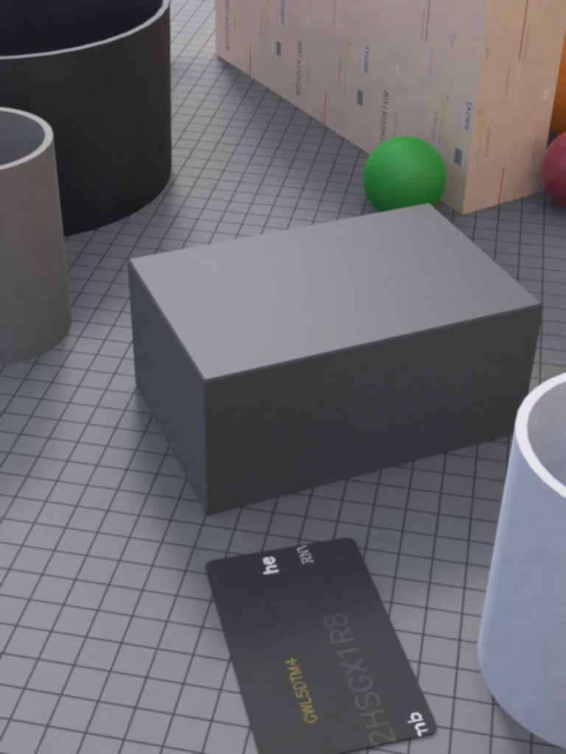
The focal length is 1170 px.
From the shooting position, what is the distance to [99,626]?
1.242 feet

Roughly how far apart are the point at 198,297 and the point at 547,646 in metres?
0.180

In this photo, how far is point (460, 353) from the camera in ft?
1.398

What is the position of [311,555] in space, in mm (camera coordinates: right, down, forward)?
(10, 62, 406)

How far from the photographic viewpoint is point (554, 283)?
0.560 metres

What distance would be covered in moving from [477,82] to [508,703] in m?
0.329

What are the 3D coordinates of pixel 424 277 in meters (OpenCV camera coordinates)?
(0.053, -0.038, 0.443)

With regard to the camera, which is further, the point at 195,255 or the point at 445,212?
the point at 445,212

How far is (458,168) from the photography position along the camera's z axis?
605mm

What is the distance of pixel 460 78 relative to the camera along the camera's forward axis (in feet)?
1.910

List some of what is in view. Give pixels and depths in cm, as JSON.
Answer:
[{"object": "mug", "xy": [30, 241], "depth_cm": 47.2}, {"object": "ball", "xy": [404, 174], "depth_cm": 57.9}]

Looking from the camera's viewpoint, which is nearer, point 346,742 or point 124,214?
point 346,742

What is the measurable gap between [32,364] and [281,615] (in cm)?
17.7

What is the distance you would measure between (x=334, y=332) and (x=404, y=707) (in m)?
0.130

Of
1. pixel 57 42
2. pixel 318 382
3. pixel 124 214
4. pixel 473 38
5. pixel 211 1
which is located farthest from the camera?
pixel 211 1

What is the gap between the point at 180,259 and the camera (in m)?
0.450

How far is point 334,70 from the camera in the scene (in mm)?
678

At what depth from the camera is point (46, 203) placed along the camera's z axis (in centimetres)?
47.3
